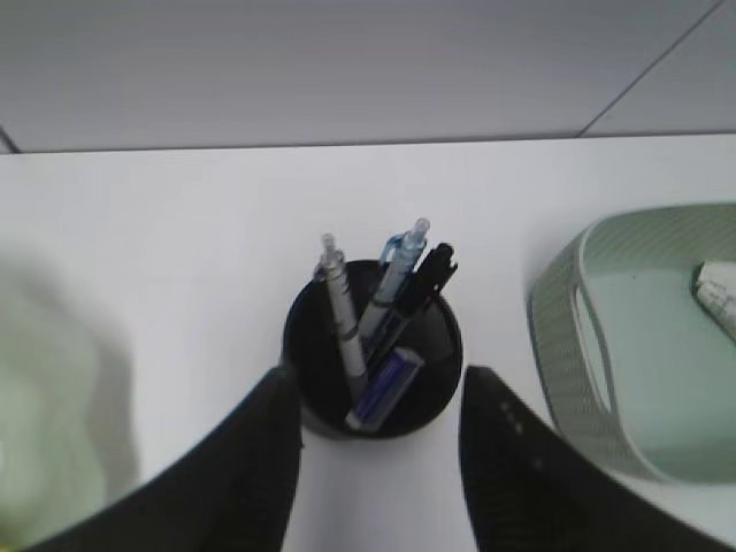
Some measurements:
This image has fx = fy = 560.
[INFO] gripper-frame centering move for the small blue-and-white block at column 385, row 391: right by 5 millimeters / down by 73 millimeters
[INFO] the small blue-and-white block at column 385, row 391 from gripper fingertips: 131 millimeters
